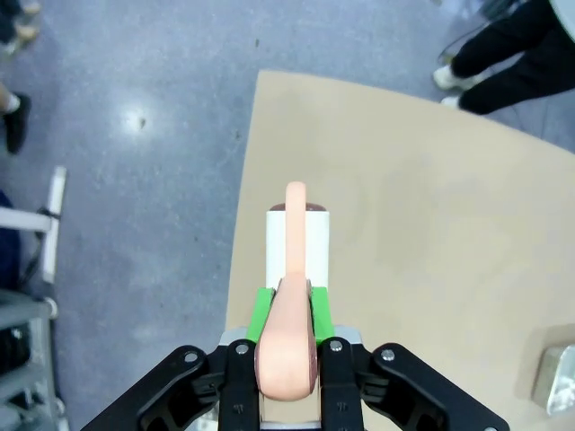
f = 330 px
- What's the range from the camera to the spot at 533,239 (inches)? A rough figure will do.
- ~17 inches
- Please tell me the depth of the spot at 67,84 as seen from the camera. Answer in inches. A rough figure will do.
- ~47 inches
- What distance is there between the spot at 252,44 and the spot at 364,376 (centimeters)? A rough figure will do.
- ~146 centimeters
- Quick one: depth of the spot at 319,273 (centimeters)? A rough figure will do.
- ~20 centimeters
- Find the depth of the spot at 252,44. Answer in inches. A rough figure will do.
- ~51 inches
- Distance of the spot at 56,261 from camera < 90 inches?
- yep
